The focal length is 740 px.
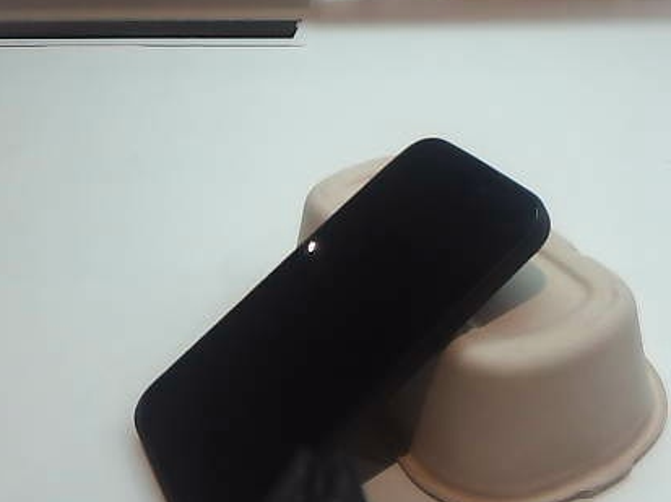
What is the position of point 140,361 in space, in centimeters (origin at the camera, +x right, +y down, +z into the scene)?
(-8.4, 4.8, 33.5)

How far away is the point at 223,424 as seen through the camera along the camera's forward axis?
254 mm

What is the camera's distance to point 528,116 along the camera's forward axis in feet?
1.662

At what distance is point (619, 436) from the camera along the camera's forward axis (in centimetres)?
26.6

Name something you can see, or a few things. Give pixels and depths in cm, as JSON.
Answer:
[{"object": "flat glossy black phone", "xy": [345, 341], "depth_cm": 25.5}, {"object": "off-white rounded pulp stand", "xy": [548, 392], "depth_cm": 24.7}]

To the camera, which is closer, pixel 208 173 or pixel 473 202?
pixel 473 202

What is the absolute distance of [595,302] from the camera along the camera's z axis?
0.261m

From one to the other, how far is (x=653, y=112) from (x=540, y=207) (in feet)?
0.980

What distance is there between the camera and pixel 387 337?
9.86 inches

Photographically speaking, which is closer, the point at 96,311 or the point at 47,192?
the point at 96,311

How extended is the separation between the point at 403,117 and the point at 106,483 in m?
0.320

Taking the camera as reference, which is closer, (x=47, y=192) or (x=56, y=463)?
(x=56, y=463)

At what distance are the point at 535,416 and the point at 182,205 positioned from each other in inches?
10.22

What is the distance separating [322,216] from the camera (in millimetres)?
327

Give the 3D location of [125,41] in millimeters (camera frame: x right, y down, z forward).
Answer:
(-189, -190, 676)

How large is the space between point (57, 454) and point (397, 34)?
47.6 cm

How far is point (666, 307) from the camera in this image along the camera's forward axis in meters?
0.336

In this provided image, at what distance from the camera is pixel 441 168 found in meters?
0.283
